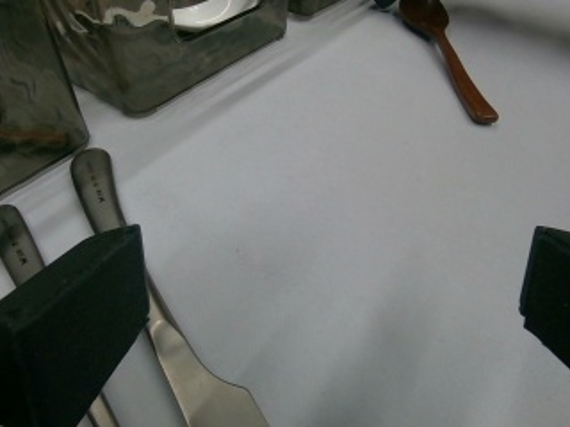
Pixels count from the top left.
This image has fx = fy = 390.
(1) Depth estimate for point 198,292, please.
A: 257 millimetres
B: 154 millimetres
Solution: B
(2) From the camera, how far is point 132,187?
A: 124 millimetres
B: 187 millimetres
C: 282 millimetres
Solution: B
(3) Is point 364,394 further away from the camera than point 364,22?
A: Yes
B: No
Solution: B
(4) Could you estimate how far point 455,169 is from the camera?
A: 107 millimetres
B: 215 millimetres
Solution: B
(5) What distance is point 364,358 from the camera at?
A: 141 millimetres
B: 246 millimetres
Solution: A
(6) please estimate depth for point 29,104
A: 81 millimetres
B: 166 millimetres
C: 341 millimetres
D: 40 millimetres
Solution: B
